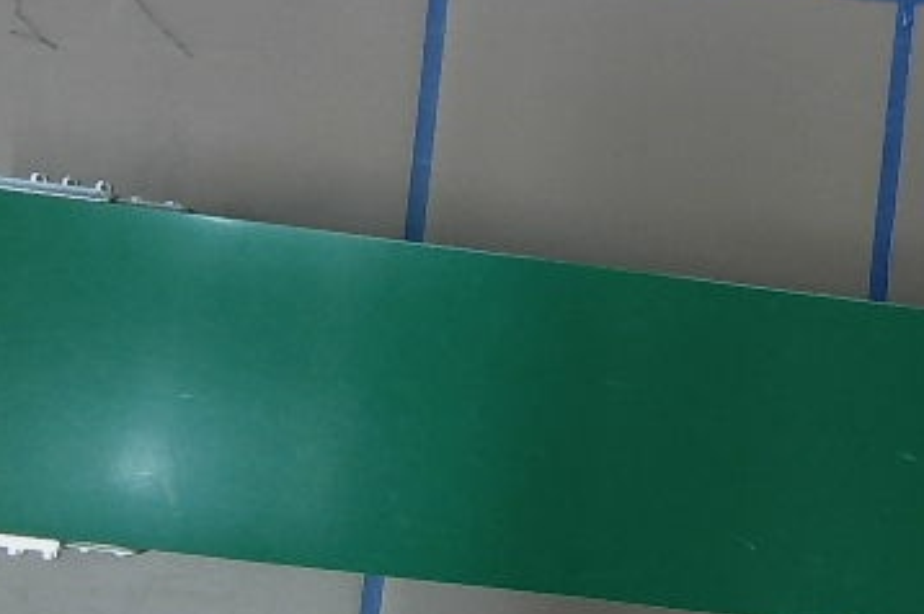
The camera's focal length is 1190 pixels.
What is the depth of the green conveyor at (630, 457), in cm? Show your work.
Real size ~ 14.5 cm
Edge pixels: (614, 596), (653, 276)
Size in pixels = sqrt((653 - 614)**2 + (596 - 276)**2) = 322 px
Distance from the camera = focal length * real size / size in pixels = 1190 * 14.5 / 322 = 53.6 cm
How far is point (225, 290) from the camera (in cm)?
53.0
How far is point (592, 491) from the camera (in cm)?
53.4
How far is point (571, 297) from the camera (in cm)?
53.8
